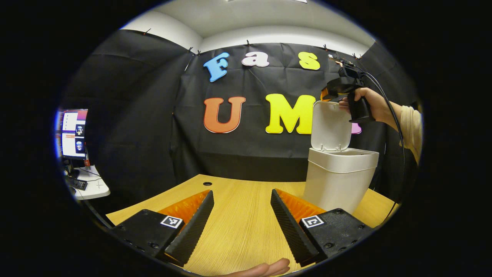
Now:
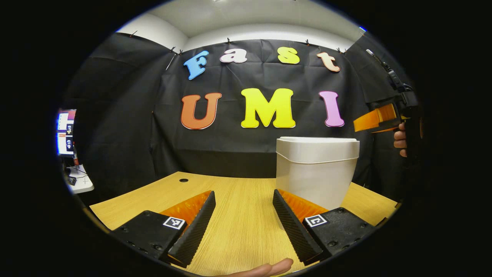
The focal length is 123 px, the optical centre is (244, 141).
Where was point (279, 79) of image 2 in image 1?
[302, 85]
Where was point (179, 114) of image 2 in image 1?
[202, 116]
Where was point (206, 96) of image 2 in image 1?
[230, 99]
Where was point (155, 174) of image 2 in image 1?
[175, 177]
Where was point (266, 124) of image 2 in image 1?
[289, 130]
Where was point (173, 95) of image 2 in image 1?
[194, 97]
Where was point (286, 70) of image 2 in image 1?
[307, 76]
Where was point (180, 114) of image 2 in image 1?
[203, 117]
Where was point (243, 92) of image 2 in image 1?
[267, 97]
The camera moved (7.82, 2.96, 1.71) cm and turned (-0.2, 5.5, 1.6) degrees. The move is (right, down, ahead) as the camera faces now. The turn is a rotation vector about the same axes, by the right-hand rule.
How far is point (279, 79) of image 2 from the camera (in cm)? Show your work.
Match in image 1: (302, 85)
Lens distortion: too large to triangulate
Depth by eye ≈ 72.8 cm
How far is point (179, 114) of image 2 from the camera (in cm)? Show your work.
Match in image 1: (202, 116)
Lens distortion: too large to triangulate
Depth by eye ≈ 77.1 cm
